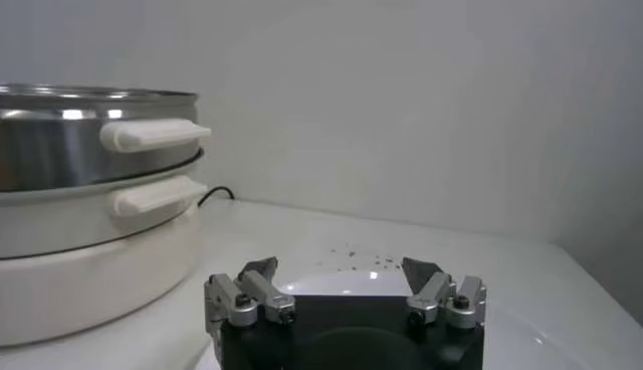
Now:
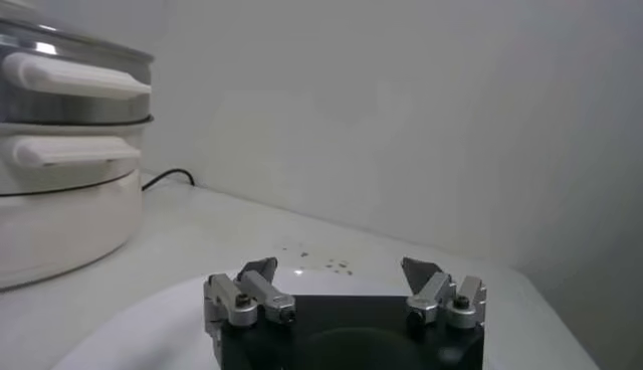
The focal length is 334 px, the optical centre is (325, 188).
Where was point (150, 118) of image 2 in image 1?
[201, 150]
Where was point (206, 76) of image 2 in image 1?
[233, 96]
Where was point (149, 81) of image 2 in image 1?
[198, 119]
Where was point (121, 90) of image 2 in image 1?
[191, 138]
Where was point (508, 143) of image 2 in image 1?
[533, 124]
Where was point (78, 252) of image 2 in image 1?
[165, 280]
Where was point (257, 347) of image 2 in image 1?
on the gripper
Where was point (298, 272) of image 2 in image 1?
[355, 274]
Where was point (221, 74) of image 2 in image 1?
[247, 93]
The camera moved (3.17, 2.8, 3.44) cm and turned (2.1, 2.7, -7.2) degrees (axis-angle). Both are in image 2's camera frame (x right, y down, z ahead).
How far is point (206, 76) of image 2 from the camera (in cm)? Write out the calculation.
In image 1: (233, 96)
Lens distortion: small
Corrected for the turn = (233, 96) rotated by (-2.1, -2.7, 7.2) degrees = (229, 96)
Shift in x = 229 - 206 = 23 px
Pixels from centre = 229 - 325 = -96 px
Depth = (focal length * move right - pixels from centre * move ahead) / shift = (334 * 3.17 - (-96) * 3.44) / 23 = (1058.78 - (-330.24)) / 23 = 1389.02 / 23 = 60.4 cm
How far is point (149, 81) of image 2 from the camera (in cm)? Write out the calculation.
In image 1: (198, 119)
Lens distortion: small
Corrected for the turn = (198, 119) rotated by (-2.1, -2.7, 7.2) degrees = (190, 114)
Shift in x = 190 - 149 = 41 px
Pixels from centre = 190 - 325 = -135 px
Depth = (focal length * move right - pixels from centre * move ahead) / shift = (334 * 3.17 - (-135) * 3.44) / 41 = (1058.78 - (-464.4)) / 41 = 1523.18 / 41 = 37.2 cm
